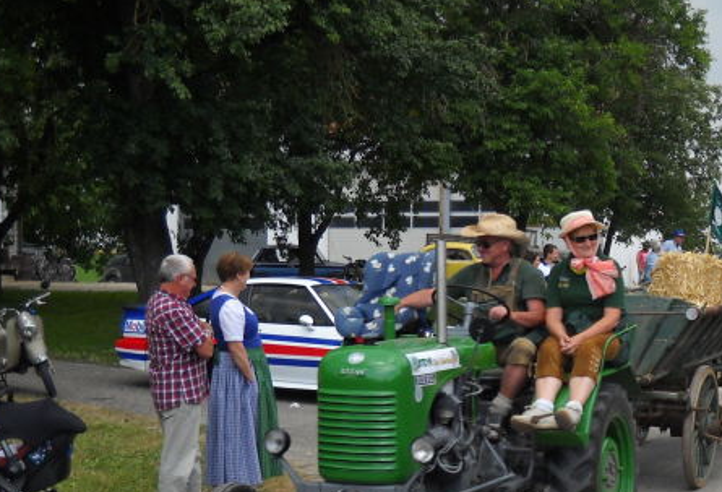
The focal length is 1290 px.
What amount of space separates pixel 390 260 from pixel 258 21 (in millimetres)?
10365

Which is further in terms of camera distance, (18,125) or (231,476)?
(18,125)

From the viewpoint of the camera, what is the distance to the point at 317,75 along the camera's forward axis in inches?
930

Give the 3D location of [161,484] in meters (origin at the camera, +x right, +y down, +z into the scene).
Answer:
(-1.41, 1.69, 9.20)

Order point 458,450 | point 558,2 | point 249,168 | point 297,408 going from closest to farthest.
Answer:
point 458,450 → point 297,408 → point 249,168 → point 558,2

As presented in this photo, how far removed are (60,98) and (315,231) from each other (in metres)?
15.4

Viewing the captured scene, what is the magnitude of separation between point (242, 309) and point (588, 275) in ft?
8.18

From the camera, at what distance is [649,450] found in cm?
1222

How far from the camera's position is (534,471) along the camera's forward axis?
765 centimetres

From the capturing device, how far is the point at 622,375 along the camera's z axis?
28.3 ft

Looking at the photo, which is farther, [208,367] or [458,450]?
[208,367]

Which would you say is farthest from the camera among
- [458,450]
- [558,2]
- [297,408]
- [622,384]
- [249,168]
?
[558,2]

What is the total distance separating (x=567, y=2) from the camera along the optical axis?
3847 cm

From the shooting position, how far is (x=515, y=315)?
25.7 ft

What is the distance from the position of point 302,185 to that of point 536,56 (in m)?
14.9

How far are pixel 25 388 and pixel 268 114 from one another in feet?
24.8

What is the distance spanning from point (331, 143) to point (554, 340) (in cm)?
2633

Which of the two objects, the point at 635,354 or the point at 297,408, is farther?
the point at 297,408

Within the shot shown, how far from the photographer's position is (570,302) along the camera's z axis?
8099mm

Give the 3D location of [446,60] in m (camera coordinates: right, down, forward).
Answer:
(1.77, -3.81, 26.49)

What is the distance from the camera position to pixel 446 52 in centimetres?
2671

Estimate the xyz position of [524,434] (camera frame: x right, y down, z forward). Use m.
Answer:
(0.96, 1.11, 7.51)

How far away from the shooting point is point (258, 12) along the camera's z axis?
18.9 metres
